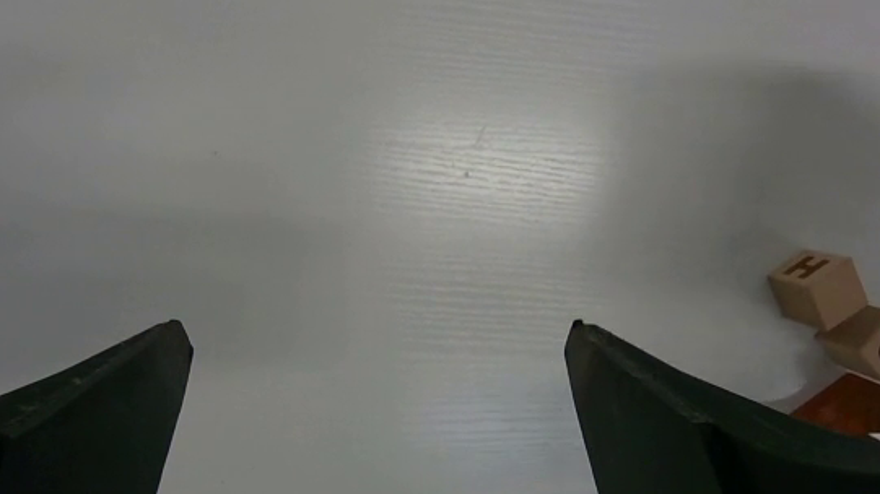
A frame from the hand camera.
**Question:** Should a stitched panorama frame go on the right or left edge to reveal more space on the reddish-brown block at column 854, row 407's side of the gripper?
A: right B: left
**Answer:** A

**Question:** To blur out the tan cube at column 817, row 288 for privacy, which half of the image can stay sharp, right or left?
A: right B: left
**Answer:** B

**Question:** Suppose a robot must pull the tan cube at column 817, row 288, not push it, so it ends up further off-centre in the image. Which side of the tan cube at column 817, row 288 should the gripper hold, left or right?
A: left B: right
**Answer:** B

